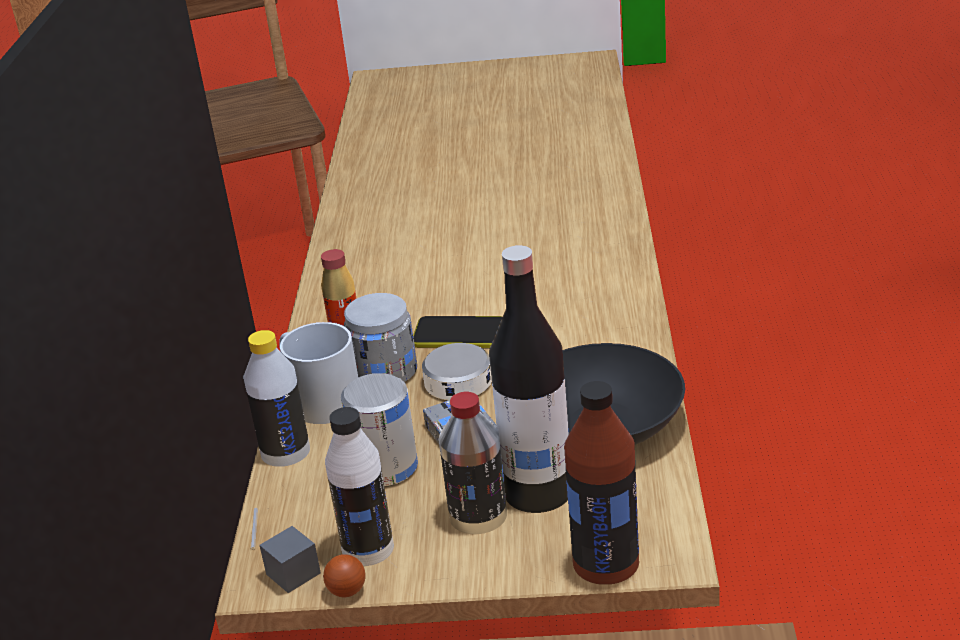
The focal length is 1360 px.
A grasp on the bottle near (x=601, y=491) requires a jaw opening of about 0.07 m.
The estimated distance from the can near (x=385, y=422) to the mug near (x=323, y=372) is 0.16 m.
